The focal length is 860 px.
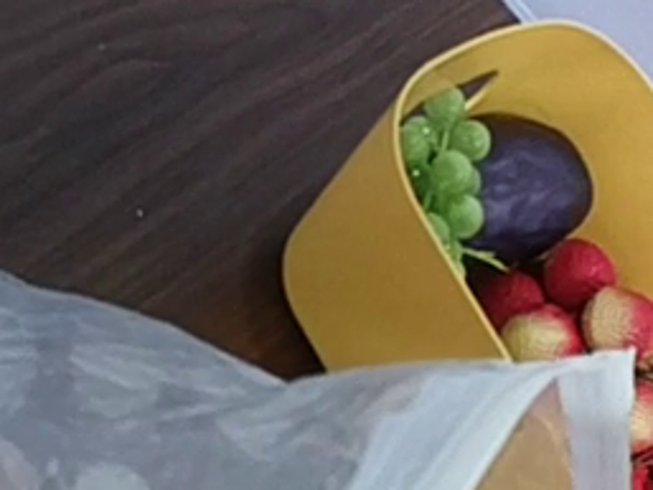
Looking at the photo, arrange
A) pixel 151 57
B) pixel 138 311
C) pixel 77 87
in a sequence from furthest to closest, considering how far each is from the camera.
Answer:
1. pixel 151 57
2. pixel 77 87
3. pixel 138 311

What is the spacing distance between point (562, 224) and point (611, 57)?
0.300ft

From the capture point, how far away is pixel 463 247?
1.281 ft

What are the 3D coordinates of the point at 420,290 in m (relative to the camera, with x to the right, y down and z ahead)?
(0.033, 0.016, 0.302)

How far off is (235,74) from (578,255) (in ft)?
0.639

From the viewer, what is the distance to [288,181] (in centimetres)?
42.0

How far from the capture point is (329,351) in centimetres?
36.3

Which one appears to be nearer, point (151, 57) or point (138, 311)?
point (138, 311)

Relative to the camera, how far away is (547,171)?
396mm

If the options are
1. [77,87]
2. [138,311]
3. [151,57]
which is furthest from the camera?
[151,57]

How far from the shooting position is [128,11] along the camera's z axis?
416mm

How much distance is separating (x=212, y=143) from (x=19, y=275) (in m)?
0.121

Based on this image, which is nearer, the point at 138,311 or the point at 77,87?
the point at 138,311

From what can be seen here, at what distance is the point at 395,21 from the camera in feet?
1.713

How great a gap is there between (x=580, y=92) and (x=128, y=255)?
9.56 inches

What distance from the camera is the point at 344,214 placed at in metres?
0.329

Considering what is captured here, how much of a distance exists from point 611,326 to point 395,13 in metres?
0.245

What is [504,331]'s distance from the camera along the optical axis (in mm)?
392

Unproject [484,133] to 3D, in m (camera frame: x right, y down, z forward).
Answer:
(0.068, -0.049, 0.367)

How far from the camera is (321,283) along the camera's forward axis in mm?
351

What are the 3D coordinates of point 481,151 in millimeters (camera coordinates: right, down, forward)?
(67, -41, 366)

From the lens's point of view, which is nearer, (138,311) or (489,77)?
(138,311)

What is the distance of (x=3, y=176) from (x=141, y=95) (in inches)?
3.29
